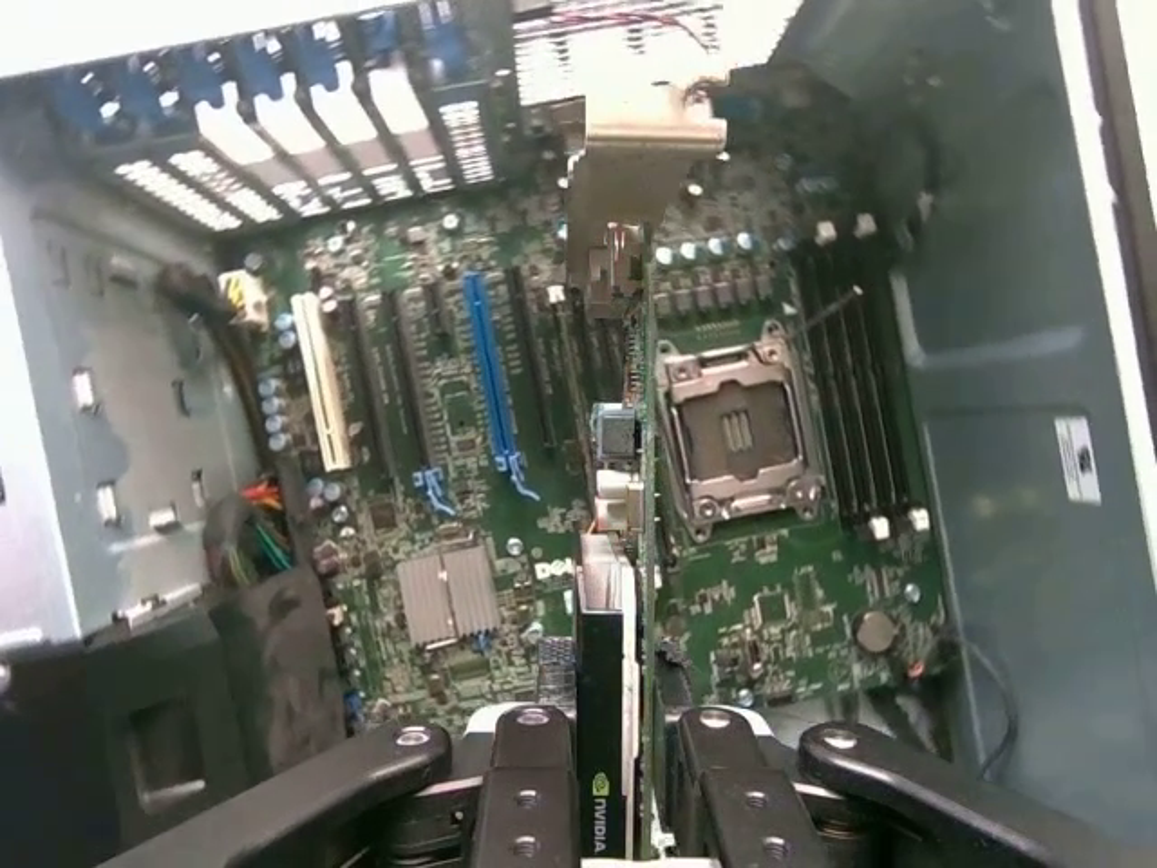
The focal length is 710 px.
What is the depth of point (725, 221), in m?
0.358
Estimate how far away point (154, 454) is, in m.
0.268
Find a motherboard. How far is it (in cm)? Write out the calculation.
Location: (436, 369)
Opposite edges: (313, 523), (902, 380)
Size in the image = √((902 - 313)² + (523 - 380)²) = 606 px
Actual size ≈ 30.5 cm
Distance = focal length · actual size / size in the image = 710 · 30.5 / 606 = 35.7 cm
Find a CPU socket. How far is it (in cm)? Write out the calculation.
Location: (736, 416)
Opposite edges: (721, 350), (752, 515)
Size in the image = √((752 - 721)² + (515 - 350)²) = 168 px
Actual size ≈ 8.4 cm
Distance = focal length · actual size / size in the image = 710 · 8.4 / 168 = 35.5 cm
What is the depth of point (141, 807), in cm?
21.6
